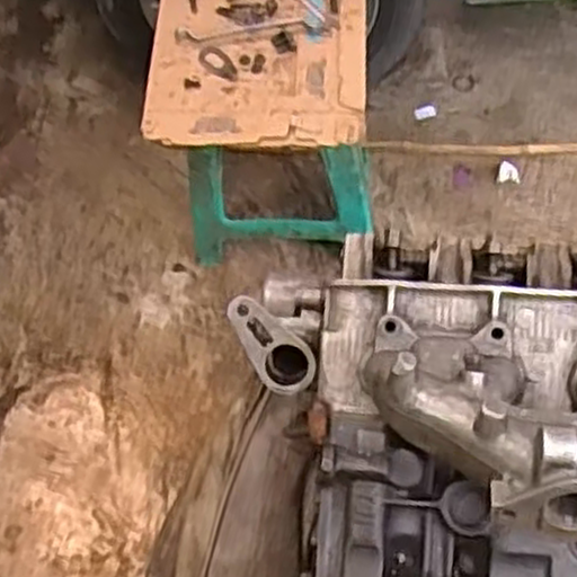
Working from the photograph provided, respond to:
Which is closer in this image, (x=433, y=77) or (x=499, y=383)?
(x=499, y=383)

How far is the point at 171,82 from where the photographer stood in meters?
1.16

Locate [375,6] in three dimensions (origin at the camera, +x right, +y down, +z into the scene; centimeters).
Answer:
(14.2, -45.8, 142.5)

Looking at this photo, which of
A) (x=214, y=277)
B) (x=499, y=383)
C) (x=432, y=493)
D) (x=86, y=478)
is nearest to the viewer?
(x=499, y=383)

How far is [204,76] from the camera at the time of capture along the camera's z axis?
1164 millimetres

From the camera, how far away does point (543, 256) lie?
644 millimetres

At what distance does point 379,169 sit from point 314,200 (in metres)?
0.13

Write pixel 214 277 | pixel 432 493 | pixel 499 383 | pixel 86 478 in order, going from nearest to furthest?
pixel 499 383 → pixel 432 493 → pixel 86 478 → pixel 214 277

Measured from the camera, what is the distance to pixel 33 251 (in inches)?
61.19

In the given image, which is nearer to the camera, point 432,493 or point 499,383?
point 499,383

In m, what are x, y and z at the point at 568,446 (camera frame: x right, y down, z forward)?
(0.153, 0.086, 0.475)

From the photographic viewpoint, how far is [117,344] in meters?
1.49

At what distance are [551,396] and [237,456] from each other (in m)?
0.34

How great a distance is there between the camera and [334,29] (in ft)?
3.87

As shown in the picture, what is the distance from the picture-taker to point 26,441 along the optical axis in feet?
4.62

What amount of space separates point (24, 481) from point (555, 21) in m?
1.33

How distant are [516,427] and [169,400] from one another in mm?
998

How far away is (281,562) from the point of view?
75.2 centimetres

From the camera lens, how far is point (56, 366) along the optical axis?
57.57 inches

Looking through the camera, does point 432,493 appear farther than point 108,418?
No

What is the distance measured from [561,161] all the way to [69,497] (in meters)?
1.04

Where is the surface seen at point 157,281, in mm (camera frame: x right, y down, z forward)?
(-231, -13, 1543)

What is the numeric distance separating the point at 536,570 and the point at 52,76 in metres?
1.43
